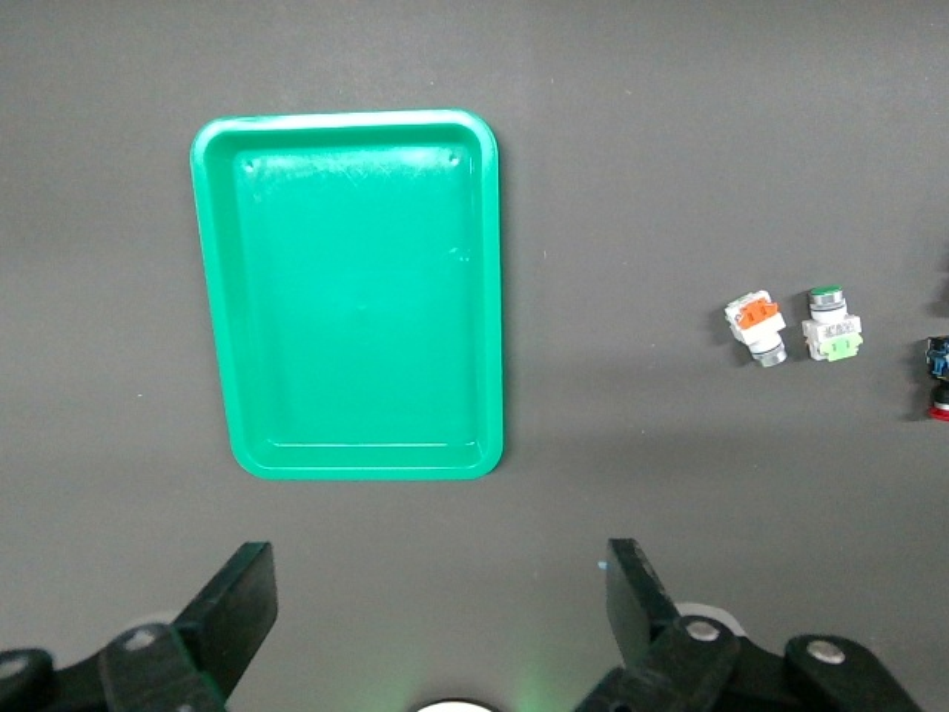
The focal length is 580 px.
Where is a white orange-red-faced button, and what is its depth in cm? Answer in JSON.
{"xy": [754, 318], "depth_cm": 49.9}
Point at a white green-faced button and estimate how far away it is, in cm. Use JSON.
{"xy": [832, 327], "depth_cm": 49.8}
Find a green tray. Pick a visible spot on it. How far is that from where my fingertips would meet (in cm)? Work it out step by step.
Where the fingertips would meet: at (442, 579), depth ≈ 16.4 cm
Green tray: at (356, 298), depth ≈ 54.1 cm
Forward = object depth - fingertip depth = 54.1 - 16.4 = 37.7 cm
Right of the fingertips ≈ -10.5 cm
Down from the fingertips ≈ -12.2 cm
Distance = √(forward² + right² + down²) = √(37.7² + (-10.5)² + (-12.2)²) = 41.0 cm
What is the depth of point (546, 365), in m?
0.548
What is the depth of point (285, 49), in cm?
48.9
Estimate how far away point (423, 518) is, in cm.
59.6
